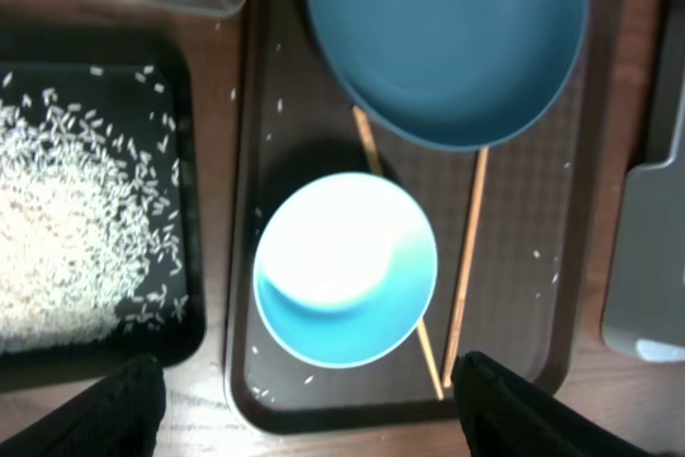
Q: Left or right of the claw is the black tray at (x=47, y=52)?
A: left
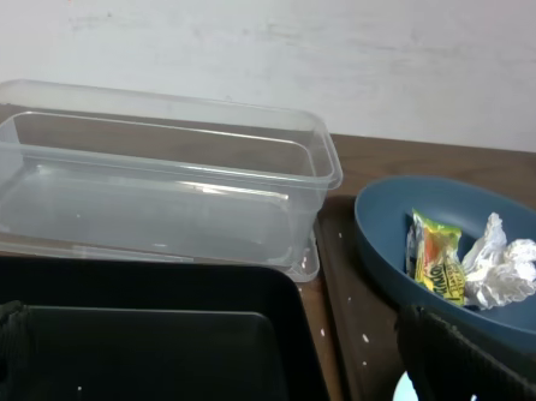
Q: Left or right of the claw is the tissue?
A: right
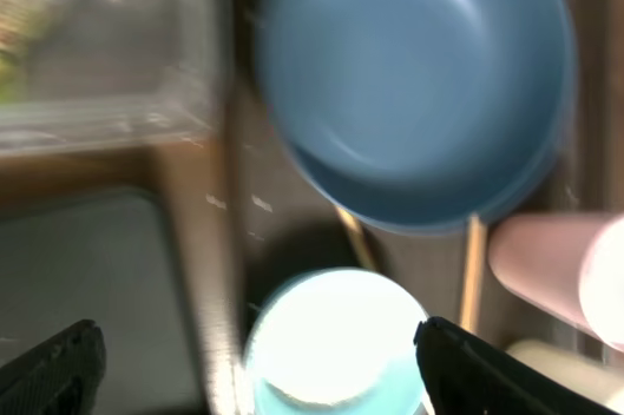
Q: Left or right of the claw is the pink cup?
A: right
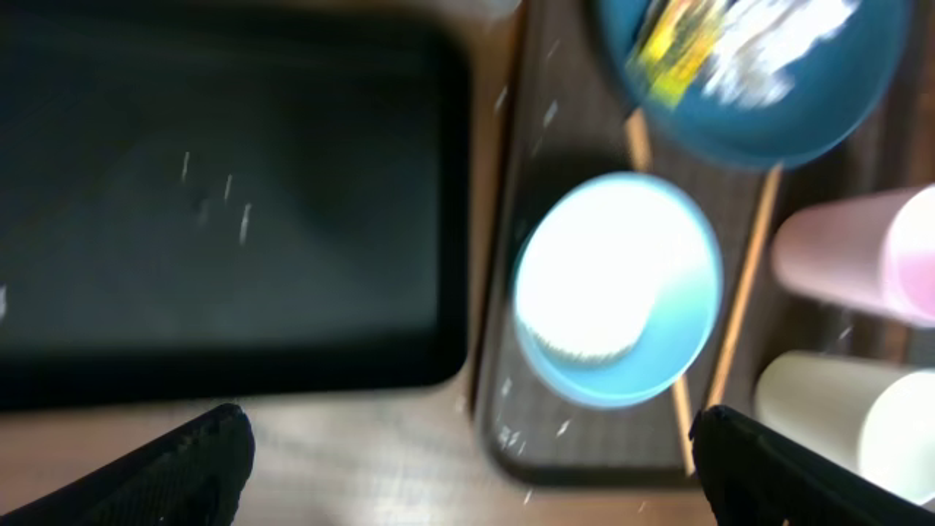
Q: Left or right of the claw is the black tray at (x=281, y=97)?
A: left
